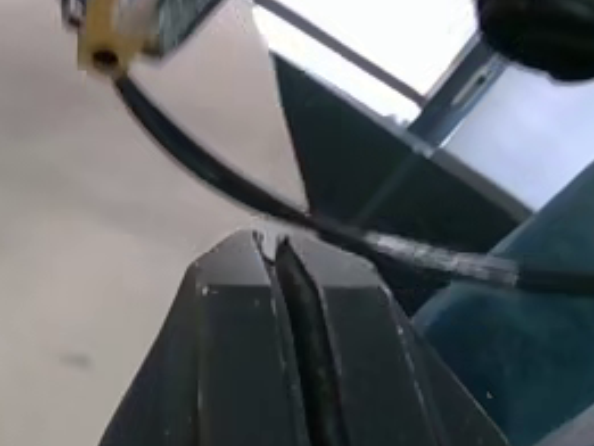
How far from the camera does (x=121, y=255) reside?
310 mm

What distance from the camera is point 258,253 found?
0.286 ft

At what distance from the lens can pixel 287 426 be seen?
0.216 feet

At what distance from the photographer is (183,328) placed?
7.6 centimetres

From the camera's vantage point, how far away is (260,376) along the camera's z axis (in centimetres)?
6.9

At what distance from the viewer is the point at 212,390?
0.067 meters

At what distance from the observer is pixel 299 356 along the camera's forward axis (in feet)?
0.245

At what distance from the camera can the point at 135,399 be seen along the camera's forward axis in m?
0.070

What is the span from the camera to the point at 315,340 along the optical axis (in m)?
0.075
